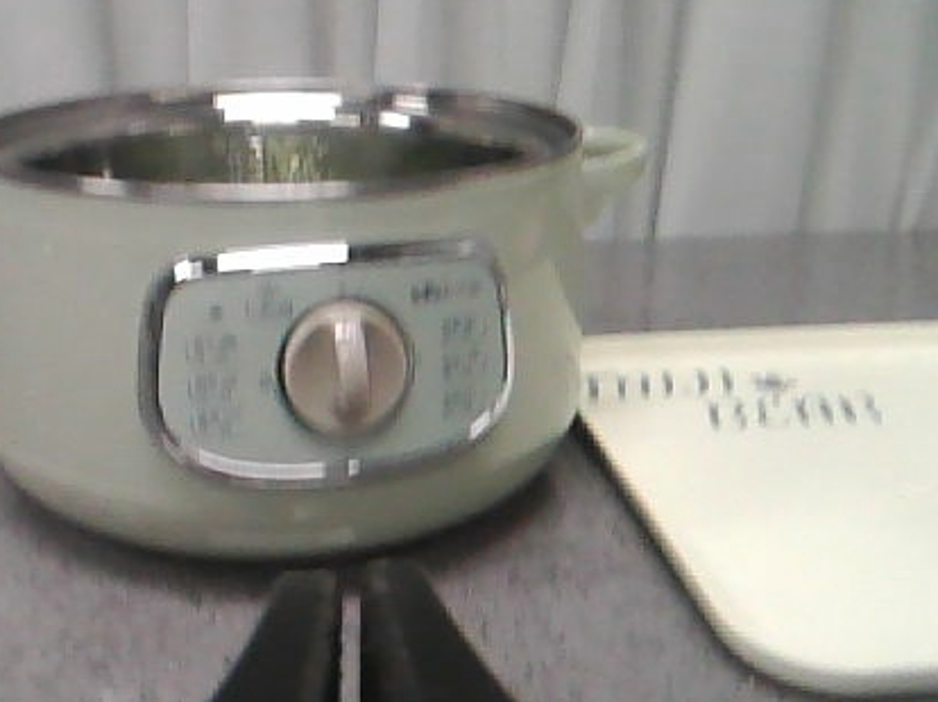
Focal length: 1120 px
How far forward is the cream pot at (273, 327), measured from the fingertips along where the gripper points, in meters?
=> 0.214 m
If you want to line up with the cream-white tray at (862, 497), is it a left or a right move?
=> right
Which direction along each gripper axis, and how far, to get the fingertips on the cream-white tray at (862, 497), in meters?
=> 0.205 m right / 0.137 m down / 0.279 m forward
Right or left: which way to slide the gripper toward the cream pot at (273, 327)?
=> left
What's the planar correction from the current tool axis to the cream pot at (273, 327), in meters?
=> 0.017 m left / 0.042 m down
